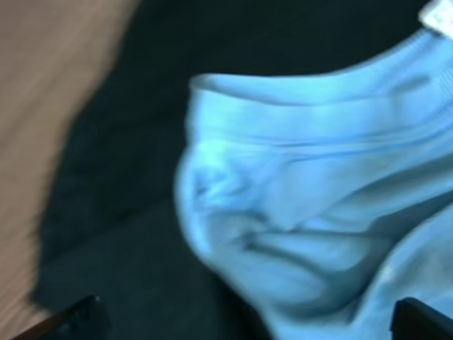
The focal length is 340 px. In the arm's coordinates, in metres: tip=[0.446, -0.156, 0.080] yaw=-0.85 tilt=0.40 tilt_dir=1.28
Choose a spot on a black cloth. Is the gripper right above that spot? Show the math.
Black cloth: at (189, 335)
Where the gripper would land: (282, 249)
Gap right in the image ≈ -0.049 m
Gap up in the image ≈ -0.051 m
Image right, in the arm's axes = (cos(yaw), sin(yaw)) = (cos(-0.85), sin(-0.85)) = (0.660, -0.751)
Image up, in the arm's axes = (-sin(yaw), cos(yaw)) = (0.751, 0.660)
Move = gap right × image right + gap up × image up = -0.049 × (0.660, -0.751) + (-0.051) × (0.751, 0.660) = (-0.071, 0.003) m
Target = tip + move = (0.446, -0.156) + (-0.071, 0.003) = (0.375, -0.153) m
Distance to move = √((-0.071)² + 0.003²) = 0.071 m
Lined up (within 0.02 m)? 0.071 ≥ 0.02, so no
